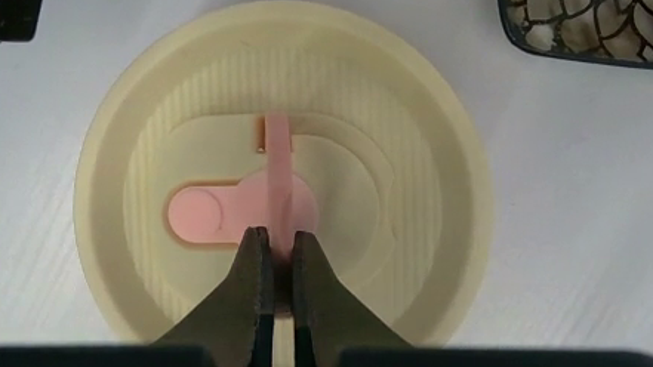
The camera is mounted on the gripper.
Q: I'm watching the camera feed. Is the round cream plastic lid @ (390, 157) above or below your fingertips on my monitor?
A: above
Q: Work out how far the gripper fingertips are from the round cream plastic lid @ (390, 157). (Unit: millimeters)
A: about 37 mm
